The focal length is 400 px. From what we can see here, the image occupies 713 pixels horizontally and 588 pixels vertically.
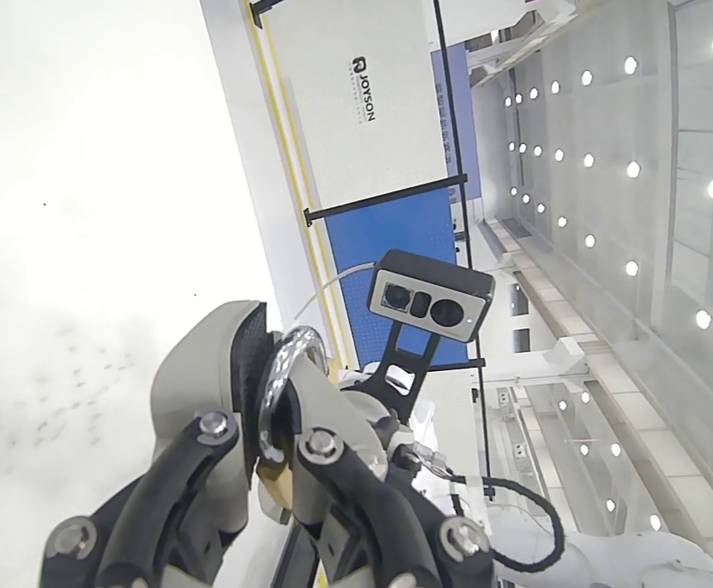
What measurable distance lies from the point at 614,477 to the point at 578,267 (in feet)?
10.440

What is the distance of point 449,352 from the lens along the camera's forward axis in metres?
3.223

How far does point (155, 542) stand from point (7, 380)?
22.8 cm

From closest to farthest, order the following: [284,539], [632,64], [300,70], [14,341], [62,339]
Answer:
[14,341], [62,339], [284,539], [300,70], [632,64]

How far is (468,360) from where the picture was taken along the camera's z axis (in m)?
3.208

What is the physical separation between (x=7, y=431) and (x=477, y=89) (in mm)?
7845

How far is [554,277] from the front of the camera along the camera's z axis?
7.167 metres

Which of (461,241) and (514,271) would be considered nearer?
(461,241)

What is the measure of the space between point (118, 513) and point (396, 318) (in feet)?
0.634

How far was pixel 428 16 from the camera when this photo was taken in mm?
2572

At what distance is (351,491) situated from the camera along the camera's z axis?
7.8 cm

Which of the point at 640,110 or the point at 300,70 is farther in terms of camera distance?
the point at 640,110

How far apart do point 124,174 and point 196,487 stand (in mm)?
355

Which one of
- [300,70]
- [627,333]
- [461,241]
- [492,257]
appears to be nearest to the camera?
[300,70]

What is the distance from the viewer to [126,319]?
314 millimetres

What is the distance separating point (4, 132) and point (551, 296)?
7617 millimetres

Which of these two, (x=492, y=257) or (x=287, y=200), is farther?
(x=492, y=257)

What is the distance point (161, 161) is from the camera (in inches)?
15.78

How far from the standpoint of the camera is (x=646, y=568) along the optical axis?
0.459 m

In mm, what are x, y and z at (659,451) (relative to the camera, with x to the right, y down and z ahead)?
(3497, 1822, 4888)

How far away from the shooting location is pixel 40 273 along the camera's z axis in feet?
0.780

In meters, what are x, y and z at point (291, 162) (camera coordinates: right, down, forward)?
(-0.454, -0.912, 2.839)

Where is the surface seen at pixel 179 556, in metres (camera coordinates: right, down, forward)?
(-0.033, 0.051, 0.066)
